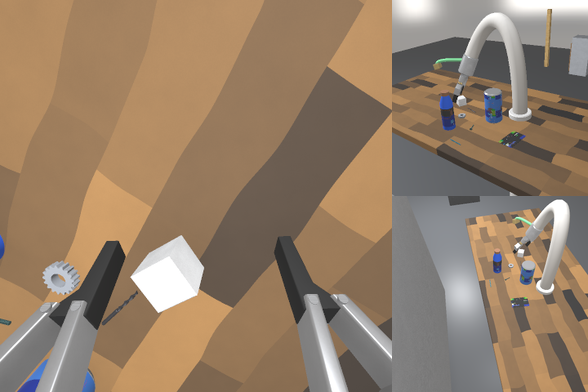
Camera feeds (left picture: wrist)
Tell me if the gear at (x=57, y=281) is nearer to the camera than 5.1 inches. no
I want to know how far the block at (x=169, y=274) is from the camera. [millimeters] Maybe 141 millimeters.
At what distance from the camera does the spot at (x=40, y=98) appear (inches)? It's about 6.4 inches away.
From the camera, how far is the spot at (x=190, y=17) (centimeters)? 12.9 centimeters.
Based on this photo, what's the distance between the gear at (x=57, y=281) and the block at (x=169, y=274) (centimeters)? It's about 13.0 centimeters.
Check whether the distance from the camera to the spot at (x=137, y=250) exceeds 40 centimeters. no
